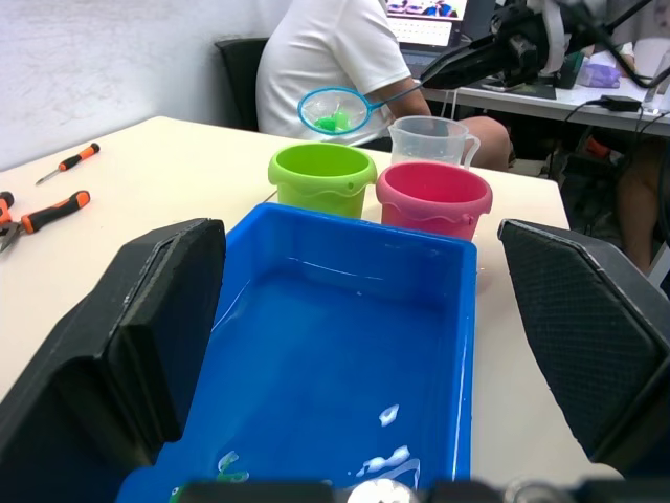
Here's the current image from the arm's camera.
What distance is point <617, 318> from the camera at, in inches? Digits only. 2.4
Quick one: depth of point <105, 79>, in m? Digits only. 0.751
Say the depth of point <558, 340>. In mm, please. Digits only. 75
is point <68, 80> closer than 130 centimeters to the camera Yes
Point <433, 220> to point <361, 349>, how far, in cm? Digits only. 13.3
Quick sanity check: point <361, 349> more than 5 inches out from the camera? Yes
